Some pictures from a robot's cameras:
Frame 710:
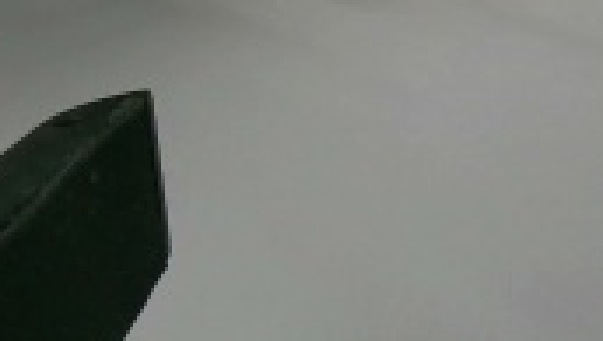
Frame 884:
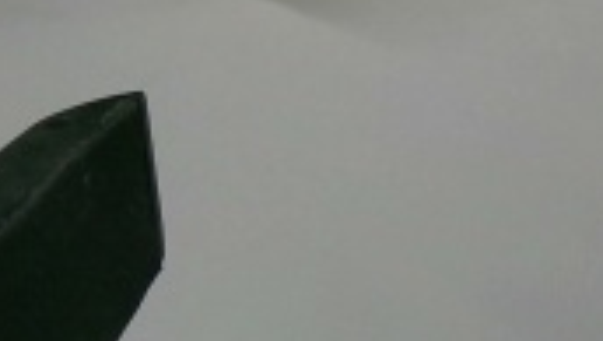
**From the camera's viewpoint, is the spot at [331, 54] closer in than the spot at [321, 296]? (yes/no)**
No

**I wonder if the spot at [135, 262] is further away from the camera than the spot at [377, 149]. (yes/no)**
No

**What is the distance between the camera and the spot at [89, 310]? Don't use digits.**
Three inches

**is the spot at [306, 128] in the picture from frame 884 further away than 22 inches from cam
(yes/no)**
No

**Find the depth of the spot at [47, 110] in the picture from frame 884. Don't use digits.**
Eleven inches

